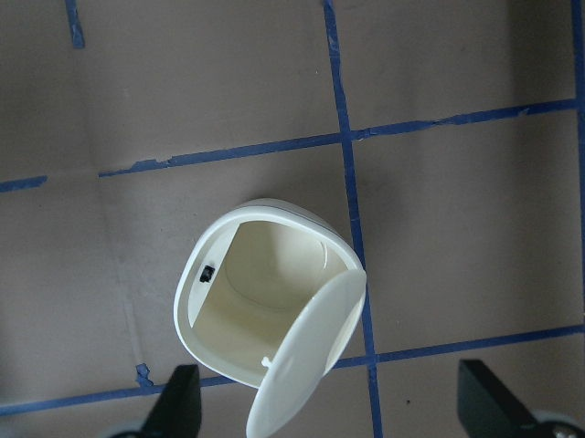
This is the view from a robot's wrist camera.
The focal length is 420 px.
distance from camera to pixel (490, 94)	0.414 metres
pixel (526, 368) distance from viewpoint	0.457 metres
farther one between pixel (409, 332) and pixel (229, 238)	pixel (409, 332)
range to pixel (485, 71)	0.411 metres
depth to pixel (516, 344)	0.453 metres
pixel (186, 240) depth from viewpoint	0.432 metres
d(pixel (516, 344), pixel (485, 71))	0.287 metres
pixel (409, 332)–pixel (526, 368) distance	0.137 metres
